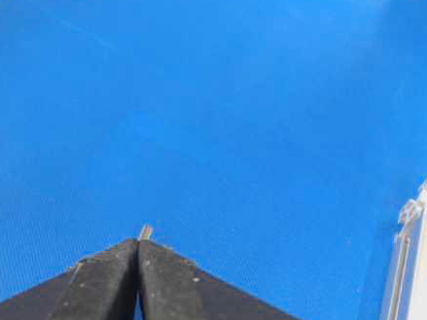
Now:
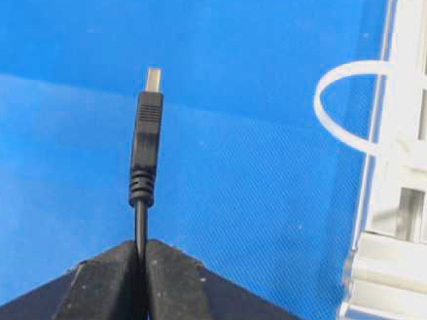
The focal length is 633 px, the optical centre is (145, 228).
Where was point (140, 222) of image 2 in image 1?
moved
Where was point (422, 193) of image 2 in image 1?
out of view
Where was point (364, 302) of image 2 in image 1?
out of view
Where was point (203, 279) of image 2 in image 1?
on the gripper
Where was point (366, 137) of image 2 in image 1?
out of view
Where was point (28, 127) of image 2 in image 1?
out of view
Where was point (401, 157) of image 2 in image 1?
out of view
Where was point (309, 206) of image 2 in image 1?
out of view
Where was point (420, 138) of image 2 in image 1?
out of view
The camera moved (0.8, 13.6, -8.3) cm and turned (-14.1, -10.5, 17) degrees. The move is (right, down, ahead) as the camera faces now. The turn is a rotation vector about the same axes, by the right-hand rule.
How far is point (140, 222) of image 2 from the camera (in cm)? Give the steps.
Match in image 1: it moved, so can't triangulate
Depth by eye ≈ 15.8 cm
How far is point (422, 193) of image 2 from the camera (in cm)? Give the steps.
Match in image 1: out of view, so can't triangulate
Depth by eye ≈ 22.9 cm
